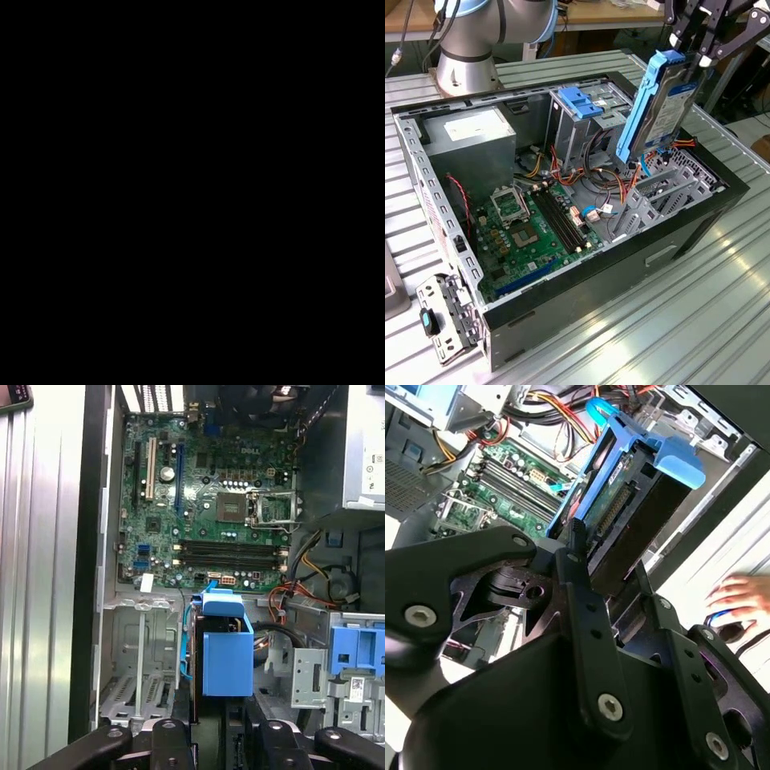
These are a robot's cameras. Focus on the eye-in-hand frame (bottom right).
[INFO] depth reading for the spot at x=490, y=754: 5.4 centimetres
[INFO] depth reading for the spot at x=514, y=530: 11.3 centimetres
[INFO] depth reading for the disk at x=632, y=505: 13.1 centimetres
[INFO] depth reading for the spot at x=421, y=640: 6.4 centimetres
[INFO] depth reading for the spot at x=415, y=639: 6.3 centimetres
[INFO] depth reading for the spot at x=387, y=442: 42.0 centimetres
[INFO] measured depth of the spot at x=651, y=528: 13.3 centimetres
